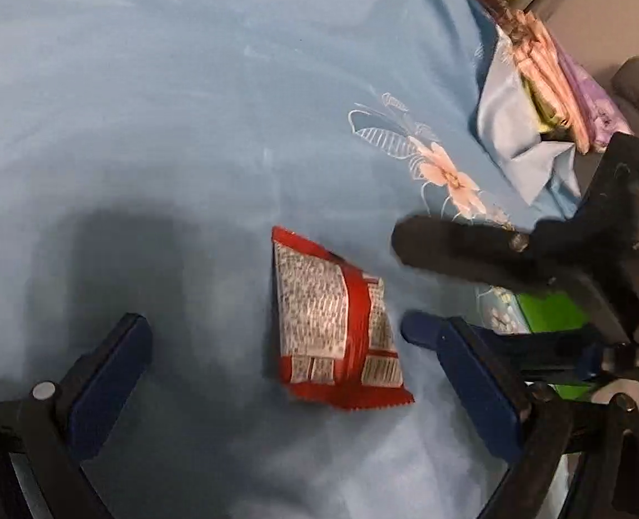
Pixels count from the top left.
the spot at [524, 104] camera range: 0.515 m
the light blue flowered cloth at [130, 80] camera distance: 0.149 m
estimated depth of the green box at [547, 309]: 0.243 m
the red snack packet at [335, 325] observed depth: 0.130 m
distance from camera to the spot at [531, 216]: 0.515 m
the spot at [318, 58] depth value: 0.303 m
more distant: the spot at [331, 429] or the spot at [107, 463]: The spot at [331, 429]
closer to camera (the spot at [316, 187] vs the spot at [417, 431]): The spot at [417, 431]
